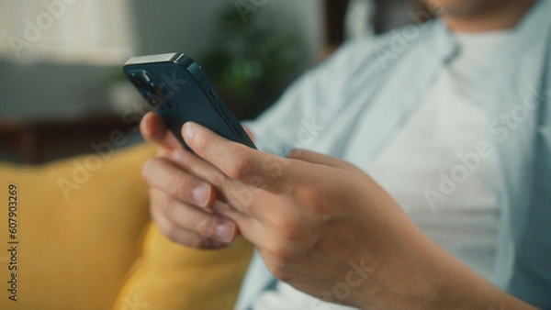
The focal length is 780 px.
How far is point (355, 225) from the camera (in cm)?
50.2
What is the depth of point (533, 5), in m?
0.746
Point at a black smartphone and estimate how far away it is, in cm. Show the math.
Position in the image: (183, 95)
Edge pixels: (130, 59), (255, 147)
Span in pixels = √((255 - 130)² + (147 - 59)²) = 153 px
Physical span ≈ 9.8 cm
Distance = focal length × physical span / span in pixels = 780 × 9.8 / 153 = 50.0 cm
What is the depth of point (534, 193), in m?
0.663
